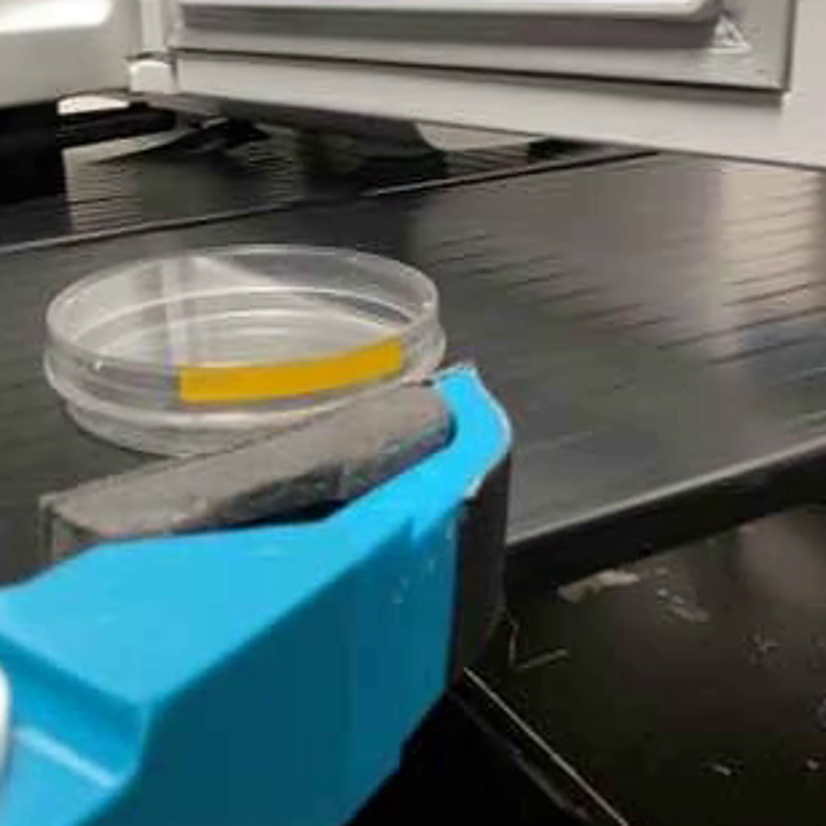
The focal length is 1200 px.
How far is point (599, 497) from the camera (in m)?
0.23
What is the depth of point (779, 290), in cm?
34.9
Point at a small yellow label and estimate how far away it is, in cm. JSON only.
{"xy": [245, 382], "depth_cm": 25.0}
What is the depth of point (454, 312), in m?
0.34
